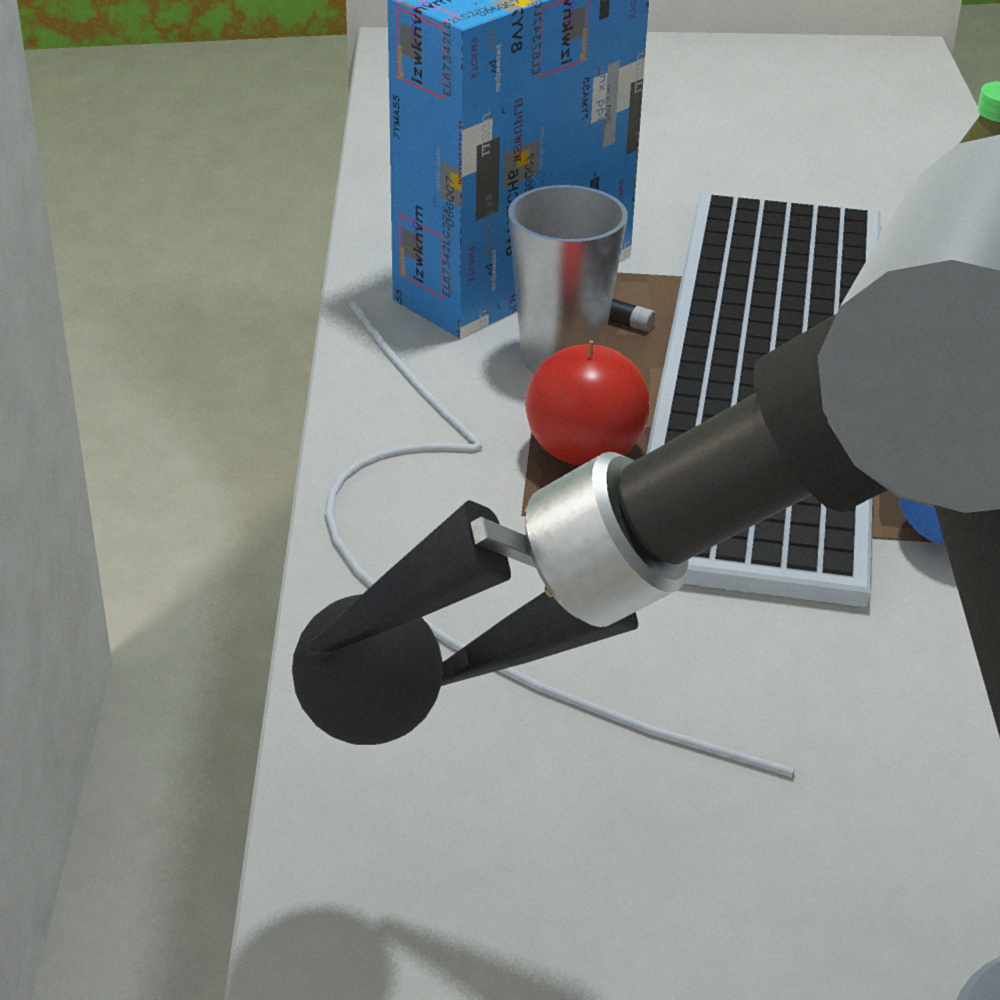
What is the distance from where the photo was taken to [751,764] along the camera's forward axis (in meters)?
0.870

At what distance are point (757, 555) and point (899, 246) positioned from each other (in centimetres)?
46.5

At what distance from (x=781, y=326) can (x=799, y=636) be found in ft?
0.927

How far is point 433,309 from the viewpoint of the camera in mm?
1182

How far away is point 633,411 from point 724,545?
0.100 metres

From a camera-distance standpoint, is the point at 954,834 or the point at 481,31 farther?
the point at 481,31

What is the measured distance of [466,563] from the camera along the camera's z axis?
0.667 meters

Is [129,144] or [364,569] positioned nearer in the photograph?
[364,569]

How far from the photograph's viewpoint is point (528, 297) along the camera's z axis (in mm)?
1106

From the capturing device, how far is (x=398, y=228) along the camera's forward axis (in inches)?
46.21

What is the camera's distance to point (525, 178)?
1148 millimetres

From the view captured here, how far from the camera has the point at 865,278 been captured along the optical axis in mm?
522

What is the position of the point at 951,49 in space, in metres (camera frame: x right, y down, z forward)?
(0.396, -0.395, 1.598)

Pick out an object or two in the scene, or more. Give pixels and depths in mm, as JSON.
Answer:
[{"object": "cup", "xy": [564, 269], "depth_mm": 1080}]

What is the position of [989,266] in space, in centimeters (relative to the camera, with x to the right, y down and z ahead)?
(13.3, -6.3, 49.5)

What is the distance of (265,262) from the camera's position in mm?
2786

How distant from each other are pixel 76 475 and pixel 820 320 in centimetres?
93.5

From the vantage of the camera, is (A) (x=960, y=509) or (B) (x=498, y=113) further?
(B) (x=498, y=113)
